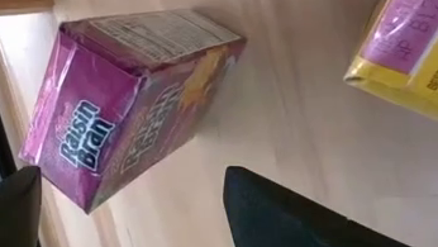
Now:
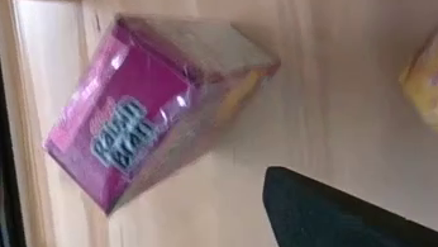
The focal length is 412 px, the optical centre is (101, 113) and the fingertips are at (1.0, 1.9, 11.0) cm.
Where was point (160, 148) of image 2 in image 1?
[122, 143]
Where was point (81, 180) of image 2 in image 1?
[58, 183]
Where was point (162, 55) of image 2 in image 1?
[105, 53]
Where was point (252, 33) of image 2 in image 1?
[216, 15]
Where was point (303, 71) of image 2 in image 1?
[270, 43]
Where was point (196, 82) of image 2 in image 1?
[142, 75]
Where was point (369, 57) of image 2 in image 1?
[329, 21]
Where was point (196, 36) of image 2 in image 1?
[147, 28]
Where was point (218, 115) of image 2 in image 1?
[183, 101]
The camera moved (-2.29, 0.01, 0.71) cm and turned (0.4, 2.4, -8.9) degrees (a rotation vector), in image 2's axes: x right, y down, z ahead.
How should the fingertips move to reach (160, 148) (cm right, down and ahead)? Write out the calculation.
Same point in image 1: (122, 143)
Lens distortion: small
With the camera's turn undone = (122, 143) rotated by (-0.4, -2.4, 8.9) degrees = (100, 147)
Parallax in x = 100 - 160 = -60 px
Pixels from centre = 100 - 101 = -1 px
Depth = (focal length * move right - pixels from centre * move ahead) / parallax = (412 * (-2.29) - (-1) * 0.71) / (-60) = (-943.48 - (-0.71)) / (-60) = -942.77 / (-60) = 15.7 cm
Right of the camera = (x - centre x) * depth / focal length = (160 - 101) * 15.7 / 412 = 2.2 cm
Down from the camera = (y - centre y) * depth / focal length = (148 - 113) * 15.7 / 412 = 1.3 cm
Offset = (right, down, depth) - fingertips = (2.2, 1.3, 15.7) - (1.0, 1.9, 11.0) = (1.2, -0.6, 4.7) cm
If I closed now, would that point be between the fingertips? no
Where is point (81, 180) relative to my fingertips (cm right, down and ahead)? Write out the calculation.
Same point in image 1: (58, 183)
Lens distortion: small
With the camera's turn undone = (58, 183) rotated by (-0.4, -2.4, 8.9) degrees = (30, 177)
Parallax in x = 30 - 81 = -51 px
Pixels from centre = 30 - 101 = -71 px
Depth = (focal length * move right - pixels from centre * move ahead) / parallax = (412 * (-2.29) - (-71) * 0.71) / (-51) = (-943.48 - (-50.41)) / (-51) = -893.07 / (-51) = 17.5 cm
Right of the camera = (x - centre x) * depth / focal length = (81 - 101) * 17.5 / 412 = -0.8 cm
Down from the camera = (y - centre y) * depth / focal length = (180 - 113) * 17.5 / 412 = 2.8 cm
Offset = (right, down, depth) - fingertips = (-0.8, 2.8, 17.5) - (1.0, 1.9, 11.0) = (-1.8, 0.9, 6.5) cm
If I closed now, would that point be between the fingertips? no
